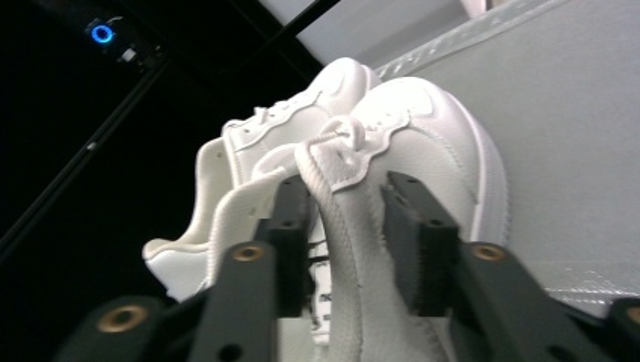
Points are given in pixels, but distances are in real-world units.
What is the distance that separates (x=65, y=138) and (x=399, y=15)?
127.4 cm

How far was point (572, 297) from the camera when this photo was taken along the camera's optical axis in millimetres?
129

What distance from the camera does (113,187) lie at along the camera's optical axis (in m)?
1.078

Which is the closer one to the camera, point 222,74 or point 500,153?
point 500,153

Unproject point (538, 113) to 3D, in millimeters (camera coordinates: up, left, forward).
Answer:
(39, -129, 193)

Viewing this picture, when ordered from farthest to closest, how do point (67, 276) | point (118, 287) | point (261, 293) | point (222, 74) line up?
1. point (222, 74)
2. point (118, 287)
3. point (67, 276)
4. point (261, 293)

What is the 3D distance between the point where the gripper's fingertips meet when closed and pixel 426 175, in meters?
0.061

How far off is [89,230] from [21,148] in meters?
0.299

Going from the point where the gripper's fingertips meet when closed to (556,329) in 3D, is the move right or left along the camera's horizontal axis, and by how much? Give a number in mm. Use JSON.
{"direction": "right", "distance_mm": 31}

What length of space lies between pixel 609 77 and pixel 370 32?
1.385m

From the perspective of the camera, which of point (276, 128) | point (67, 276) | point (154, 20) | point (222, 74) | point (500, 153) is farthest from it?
point (222, 74)

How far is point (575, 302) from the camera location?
12.8 centimetres

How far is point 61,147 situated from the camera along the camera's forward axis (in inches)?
39.83

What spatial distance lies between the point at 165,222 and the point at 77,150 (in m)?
0.358

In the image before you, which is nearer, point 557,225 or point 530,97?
point 557,225

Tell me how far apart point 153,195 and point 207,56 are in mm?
591

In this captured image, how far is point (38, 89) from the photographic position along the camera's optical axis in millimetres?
1004

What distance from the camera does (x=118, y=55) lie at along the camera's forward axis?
3.863 feet

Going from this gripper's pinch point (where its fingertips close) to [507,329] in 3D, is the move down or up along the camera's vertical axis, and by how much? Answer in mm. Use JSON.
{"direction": "down", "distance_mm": 19}

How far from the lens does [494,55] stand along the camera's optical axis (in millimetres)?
248

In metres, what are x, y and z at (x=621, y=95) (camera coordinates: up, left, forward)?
(0.043, -0.152, 0.165)

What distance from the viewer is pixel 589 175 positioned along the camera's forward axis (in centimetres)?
15.3

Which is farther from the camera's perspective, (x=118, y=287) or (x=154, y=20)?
(x=154, y=20)

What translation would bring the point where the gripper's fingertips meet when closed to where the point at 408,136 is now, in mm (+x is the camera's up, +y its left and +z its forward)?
(29, -36, 52)

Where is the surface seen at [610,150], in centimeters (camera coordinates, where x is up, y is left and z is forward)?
(1.4, -13.7, 15.3)

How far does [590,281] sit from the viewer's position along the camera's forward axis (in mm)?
129

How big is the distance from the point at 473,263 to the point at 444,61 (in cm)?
25.9
